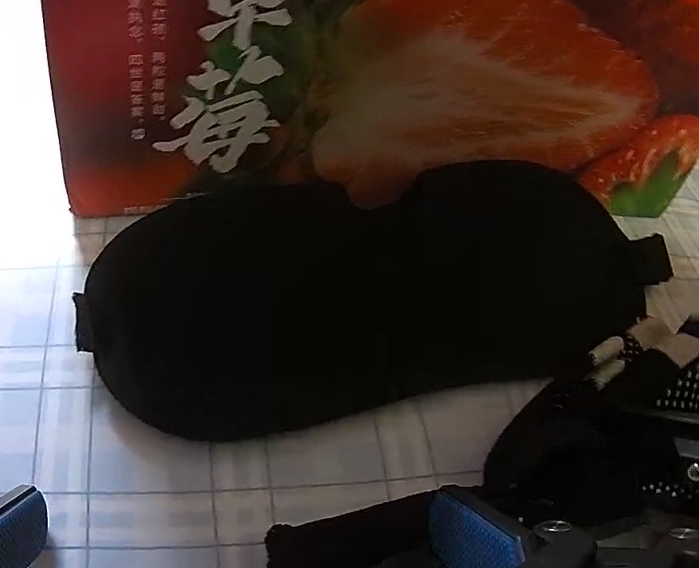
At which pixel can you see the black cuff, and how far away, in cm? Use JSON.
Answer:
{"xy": [355, 564], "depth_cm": 14.2}

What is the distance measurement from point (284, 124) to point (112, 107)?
5.9 cm

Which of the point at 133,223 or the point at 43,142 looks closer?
the point at 133,223

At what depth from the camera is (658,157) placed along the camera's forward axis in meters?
0.27

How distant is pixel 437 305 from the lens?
205mm

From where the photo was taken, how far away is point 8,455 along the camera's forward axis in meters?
0.14

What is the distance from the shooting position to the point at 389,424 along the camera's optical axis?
0.602ft

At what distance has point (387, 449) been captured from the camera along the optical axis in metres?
0.18

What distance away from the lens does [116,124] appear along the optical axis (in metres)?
0.18

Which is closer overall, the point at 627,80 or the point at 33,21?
the point at 627,80

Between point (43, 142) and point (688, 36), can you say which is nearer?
point (688, 36)

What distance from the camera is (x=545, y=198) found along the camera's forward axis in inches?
9.43

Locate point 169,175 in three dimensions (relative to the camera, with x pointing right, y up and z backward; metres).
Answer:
(-0.063, 0.040, -0.204)

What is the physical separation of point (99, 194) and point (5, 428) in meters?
0.09

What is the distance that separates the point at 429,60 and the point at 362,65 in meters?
0.02

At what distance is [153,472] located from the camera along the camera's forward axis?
0.15 meters

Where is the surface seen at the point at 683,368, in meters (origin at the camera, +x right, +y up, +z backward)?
(0.113, -0.024, -0.174)

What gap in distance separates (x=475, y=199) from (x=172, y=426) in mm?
144
